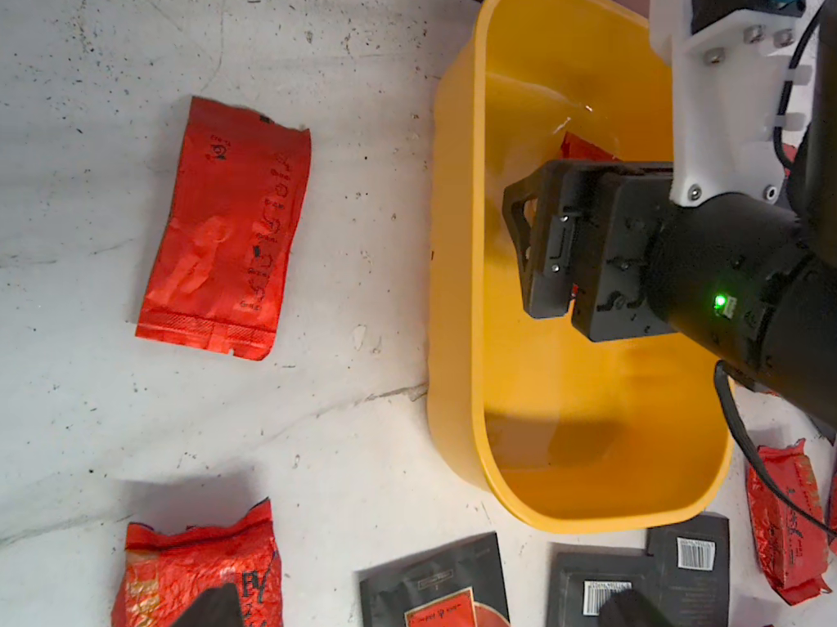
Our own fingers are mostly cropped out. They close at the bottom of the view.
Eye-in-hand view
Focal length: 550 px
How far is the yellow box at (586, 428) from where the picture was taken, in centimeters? Maybe 32.4 cm.
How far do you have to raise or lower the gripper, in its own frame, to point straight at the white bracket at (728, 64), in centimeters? Go 7.1 cm up.
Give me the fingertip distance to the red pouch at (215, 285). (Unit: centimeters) Approximately 17.4 cm.
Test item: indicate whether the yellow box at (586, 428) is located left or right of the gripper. For the yellow box at (586, 428), it's right.
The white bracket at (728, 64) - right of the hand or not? Yes
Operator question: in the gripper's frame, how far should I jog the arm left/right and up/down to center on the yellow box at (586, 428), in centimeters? Move 9.3 cm right and 11.7 cm down.
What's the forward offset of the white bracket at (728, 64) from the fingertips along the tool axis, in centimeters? About 16.2 cm along the axis.
